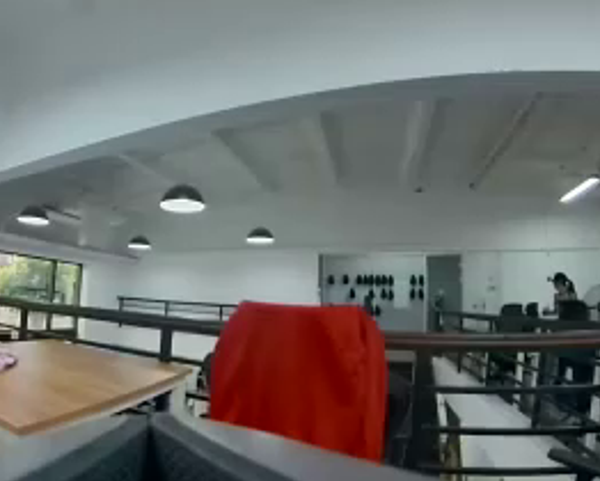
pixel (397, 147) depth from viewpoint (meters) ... 6.34
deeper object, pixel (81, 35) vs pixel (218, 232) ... pixel (218, 232)
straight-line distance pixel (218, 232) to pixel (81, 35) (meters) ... 5.28
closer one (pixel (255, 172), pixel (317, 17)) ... pixel (317, 17)
